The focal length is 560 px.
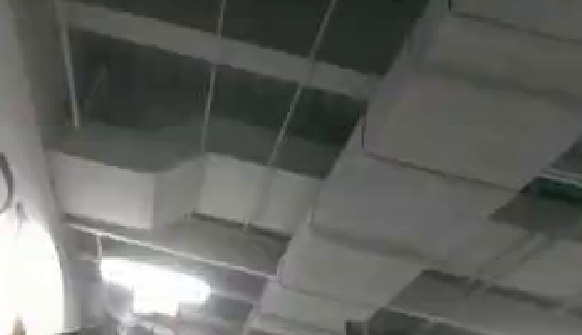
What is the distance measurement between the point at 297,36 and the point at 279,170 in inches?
61.60

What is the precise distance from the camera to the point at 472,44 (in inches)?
97.60

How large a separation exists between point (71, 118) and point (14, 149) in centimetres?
111.0

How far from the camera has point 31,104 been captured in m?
4.10

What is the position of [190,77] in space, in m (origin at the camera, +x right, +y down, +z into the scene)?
(-0.896, -0.787, 4.872)

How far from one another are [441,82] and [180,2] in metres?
1.89

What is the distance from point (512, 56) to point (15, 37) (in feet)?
9.72

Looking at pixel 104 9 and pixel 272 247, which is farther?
pixel 272 247

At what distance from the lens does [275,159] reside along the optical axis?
16.412 feet

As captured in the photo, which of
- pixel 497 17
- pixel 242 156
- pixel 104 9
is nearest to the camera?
pixel 497 17

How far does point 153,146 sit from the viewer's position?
4949 mm

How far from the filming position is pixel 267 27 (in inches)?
144.06

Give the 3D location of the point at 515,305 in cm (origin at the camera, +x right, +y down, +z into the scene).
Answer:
(221.5, 139.3, 587.4)

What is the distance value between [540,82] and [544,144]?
449mm

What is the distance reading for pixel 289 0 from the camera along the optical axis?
3.82 metres

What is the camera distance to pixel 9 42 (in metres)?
3.44

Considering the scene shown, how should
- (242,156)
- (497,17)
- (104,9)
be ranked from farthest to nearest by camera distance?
(242,156) → (104,9) → (497,17)

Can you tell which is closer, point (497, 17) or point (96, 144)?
point (497, 17)

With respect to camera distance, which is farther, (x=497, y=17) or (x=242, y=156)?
(x=242, y=156)

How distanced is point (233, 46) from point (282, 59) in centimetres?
32.5

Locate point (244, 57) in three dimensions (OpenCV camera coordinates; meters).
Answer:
(-0.320, -0.713, 3.677)

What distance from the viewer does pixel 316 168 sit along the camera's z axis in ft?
16.37

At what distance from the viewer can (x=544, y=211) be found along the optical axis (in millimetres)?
4804
